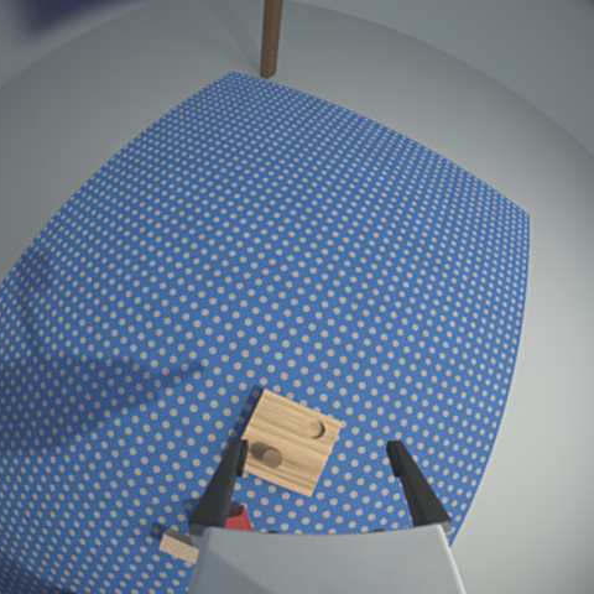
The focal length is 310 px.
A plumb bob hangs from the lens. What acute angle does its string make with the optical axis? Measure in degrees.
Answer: about 24°
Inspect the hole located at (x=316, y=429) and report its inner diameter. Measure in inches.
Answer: about 0.7 inches
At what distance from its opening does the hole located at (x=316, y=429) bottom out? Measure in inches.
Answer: about 0.2 inches
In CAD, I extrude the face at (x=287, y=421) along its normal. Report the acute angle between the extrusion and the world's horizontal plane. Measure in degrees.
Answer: about 90°
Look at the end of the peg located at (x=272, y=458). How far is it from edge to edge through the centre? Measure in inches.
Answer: about 0.7 inches
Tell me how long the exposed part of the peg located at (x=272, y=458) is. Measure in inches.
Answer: about 0.7 inches
